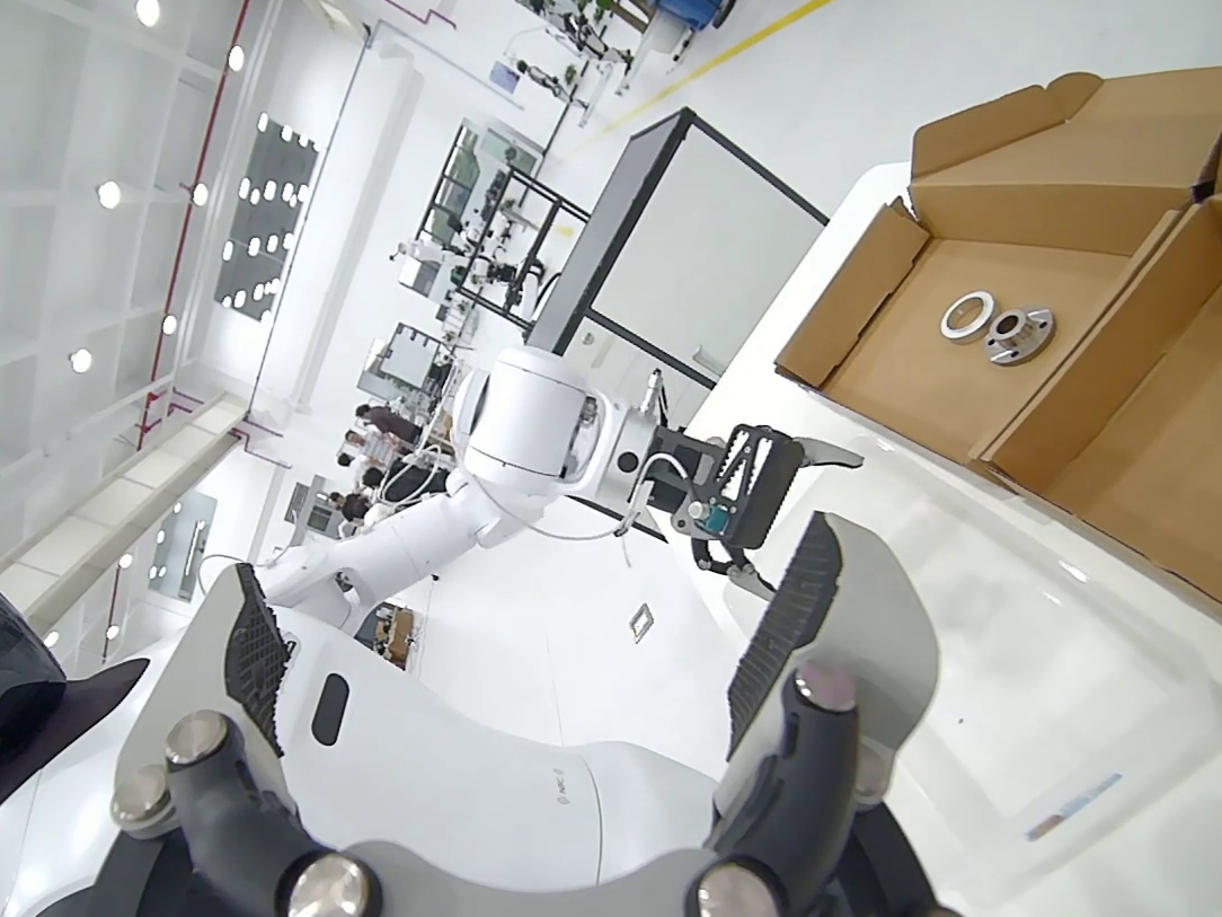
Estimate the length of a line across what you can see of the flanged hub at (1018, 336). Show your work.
Physical size ≈ 5.0 cm
Opposite edges: (986, 339), (1053, 334)
Size in pixels = √((1053 − 986)² + (339 − 334)²) = 67 px
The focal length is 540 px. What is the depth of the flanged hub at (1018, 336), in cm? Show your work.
Depth = focal length × physical size ÷ size in pixels = 540 × 5.0 ÷ 67 = 40.3 cm
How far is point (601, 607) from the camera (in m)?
3.067
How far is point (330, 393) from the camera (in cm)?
582.3
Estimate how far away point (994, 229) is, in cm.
48.6
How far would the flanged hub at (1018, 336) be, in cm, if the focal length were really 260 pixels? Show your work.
Depth = focal length × physical size ÷ size in pixels = 260 × 5.0 ÷ 67 = 19.4 cm
